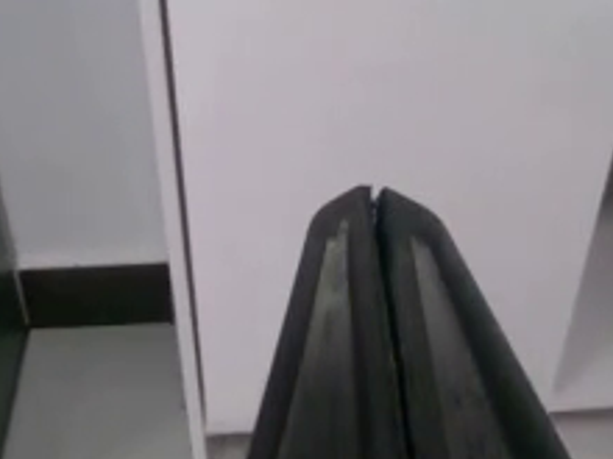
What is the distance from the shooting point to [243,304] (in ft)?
1.581

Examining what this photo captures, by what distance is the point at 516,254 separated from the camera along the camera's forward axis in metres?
0.478

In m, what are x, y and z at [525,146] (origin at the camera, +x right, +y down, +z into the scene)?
(0.105, -0.040, 0.438)

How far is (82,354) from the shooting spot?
746mm

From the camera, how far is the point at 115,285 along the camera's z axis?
2.491 ft

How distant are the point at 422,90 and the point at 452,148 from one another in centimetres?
3.6

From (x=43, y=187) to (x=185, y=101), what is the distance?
330 mm

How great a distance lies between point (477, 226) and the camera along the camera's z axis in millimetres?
466

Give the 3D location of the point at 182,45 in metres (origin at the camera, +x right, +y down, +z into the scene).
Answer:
(-0.053, -0.079, 0.394)

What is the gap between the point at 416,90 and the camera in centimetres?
41.6

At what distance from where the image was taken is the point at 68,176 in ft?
2.291

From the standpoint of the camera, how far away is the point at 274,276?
0.472 metres

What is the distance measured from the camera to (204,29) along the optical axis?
0.390m

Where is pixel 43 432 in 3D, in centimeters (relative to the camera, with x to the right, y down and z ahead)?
(-20.1, 15.6, 68.6)

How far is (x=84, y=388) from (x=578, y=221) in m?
0.424
